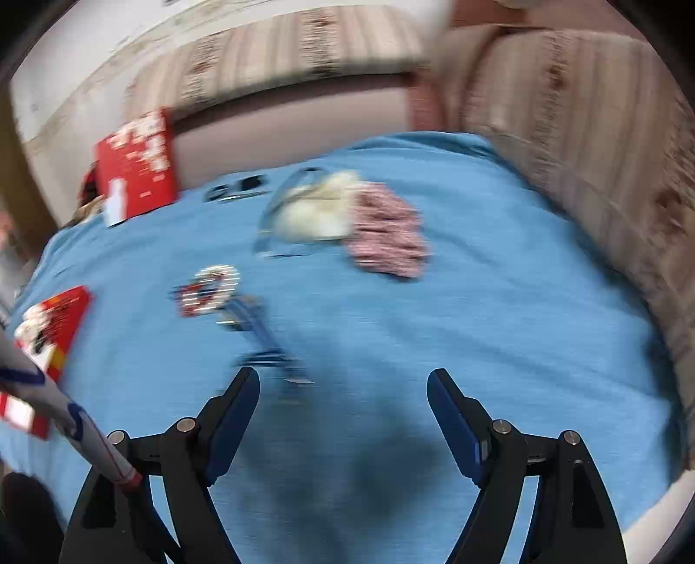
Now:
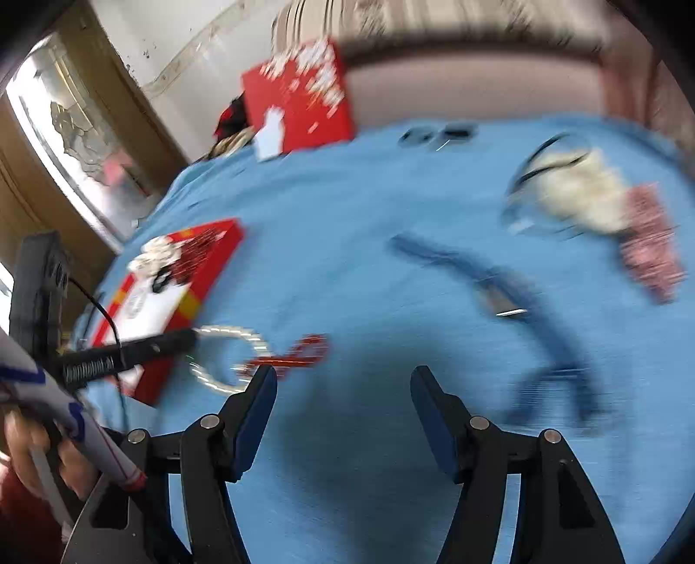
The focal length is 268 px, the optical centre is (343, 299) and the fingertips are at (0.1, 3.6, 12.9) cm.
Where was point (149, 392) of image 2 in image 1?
[42, 429]
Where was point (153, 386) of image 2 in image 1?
[43, 424]
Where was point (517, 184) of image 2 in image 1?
[264, 221]
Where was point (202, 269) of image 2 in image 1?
[64, 329]
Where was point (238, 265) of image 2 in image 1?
[88, 322]
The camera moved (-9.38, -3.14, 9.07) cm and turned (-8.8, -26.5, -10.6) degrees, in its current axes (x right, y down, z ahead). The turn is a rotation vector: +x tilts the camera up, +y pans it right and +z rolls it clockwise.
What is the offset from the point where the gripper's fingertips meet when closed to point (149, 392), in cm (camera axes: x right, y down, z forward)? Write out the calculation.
In image 1: (42, 429)
Lens distortion: too large to triangulate
Estimated depth ≈ 21.5 cm
Right of the camera ≈ -20.5 cm
Down from the camera ≈ 9.8 cm
Offset = (right, down, depth) − fingertips = (-20.5, 9.8, 21.5) − (0.1, 3.6, 12.9) = (-20.6, 6.2, 8.6) cm
Between the fingers? no
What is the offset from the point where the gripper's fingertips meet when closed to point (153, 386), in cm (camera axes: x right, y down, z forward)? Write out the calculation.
In image 1: (43, 424)
Lens distortion: too large to triangulate
Estimated depth ≈ 22.0 cm
Right of the camera ≈ -20.2 cm
Down from the camera ≈ 9.2 cm
Offset = (right, down, depth) − fingertips = (-20.2, 9.2, 22.0) − (0.1, 3.6, 12.9) = (-20.3, 5.6, 9.1) cm
Between the fingers? no
